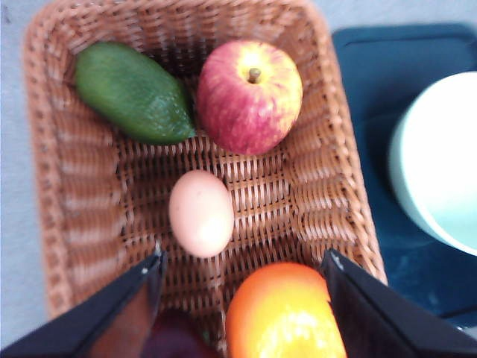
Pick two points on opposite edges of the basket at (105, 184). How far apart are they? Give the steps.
Real size ≈ 19.6 cm
Opposite edges: (36, 185), (357, 154)
Size in pixels = sqrt((357 - 36)^2 + (185 - 154)^2) = 322 px
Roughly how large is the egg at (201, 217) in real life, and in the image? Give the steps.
Real size ≈ 5.8 cm
Opposite edges: (201, 171), (201, 257)
Size in pixels = 257 - 171 = 86 px
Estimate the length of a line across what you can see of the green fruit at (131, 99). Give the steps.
Real size ≈ 4.7 cm
Opposite edges: (114, 123), (159, 64)
Size in pixels = sqrt((159 - 114)^2 + (123 - 64)^2) = 74 px
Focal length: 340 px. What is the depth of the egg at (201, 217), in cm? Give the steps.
Distance from the camera = focal length * real size / size in pixels = 340 * 5.8 / 86 = 22.9 cm
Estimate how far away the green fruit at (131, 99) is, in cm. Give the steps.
Distance from the camera = focal length * real size / size in pixels = 340 * 4.7 / 74 = 21.6 cm
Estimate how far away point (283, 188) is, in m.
0.271
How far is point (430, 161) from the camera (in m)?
0.299
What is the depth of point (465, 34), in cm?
32.4
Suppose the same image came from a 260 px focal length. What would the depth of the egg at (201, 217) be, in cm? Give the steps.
Distance from the camera = focal length * real size / size in pixels = 260 * 5.8 / 86 = 17.5 cm
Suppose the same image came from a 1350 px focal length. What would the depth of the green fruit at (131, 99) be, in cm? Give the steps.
Distance from the camera = focal length * real size / size in pixels = 1350 * 4.7 / 74 = 85.7 cm
